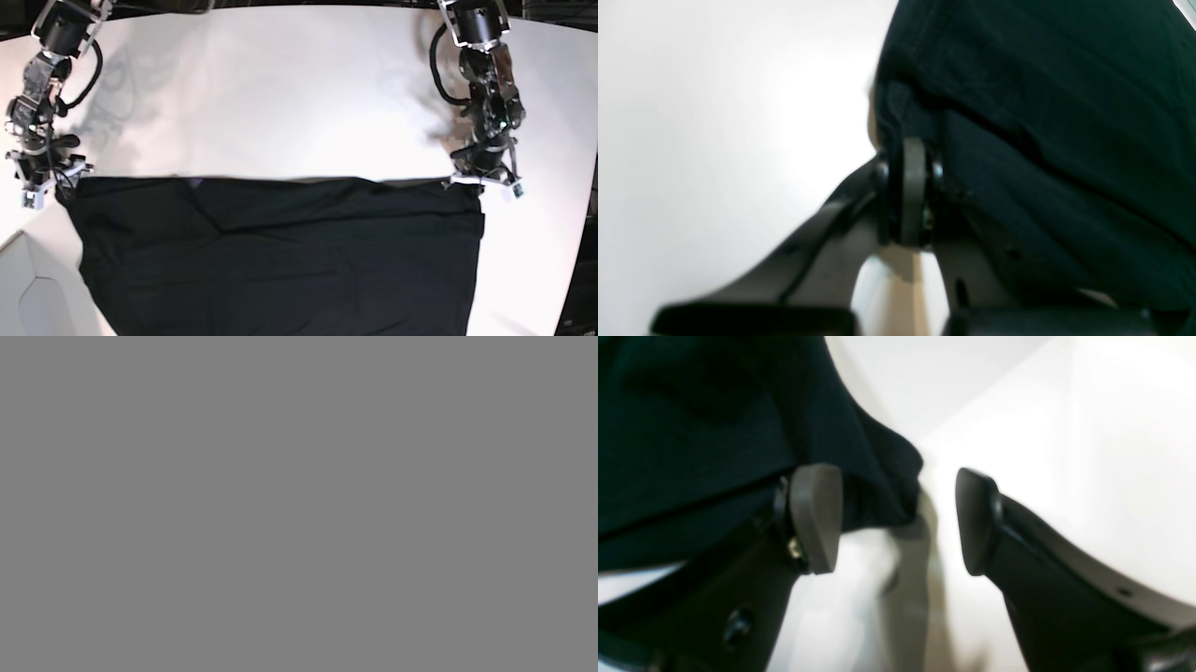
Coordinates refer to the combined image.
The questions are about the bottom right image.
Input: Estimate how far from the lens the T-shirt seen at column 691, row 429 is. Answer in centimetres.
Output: The T-shirt seen at column 691, row 429 sits about 15.3cm away.
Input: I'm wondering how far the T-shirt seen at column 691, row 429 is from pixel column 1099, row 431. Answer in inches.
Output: Looks like 9.9in.
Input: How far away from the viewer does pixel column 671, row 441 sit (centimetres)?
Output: Around 15.1cm.
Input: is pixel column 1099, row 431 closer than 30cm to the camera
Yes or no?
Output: yes
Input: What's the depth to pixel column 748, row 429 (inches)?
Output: Somewhere near 6.2in.
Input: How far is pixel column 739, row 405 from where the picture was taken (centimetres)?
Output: Roughly 15.7cm from the viewpoint.
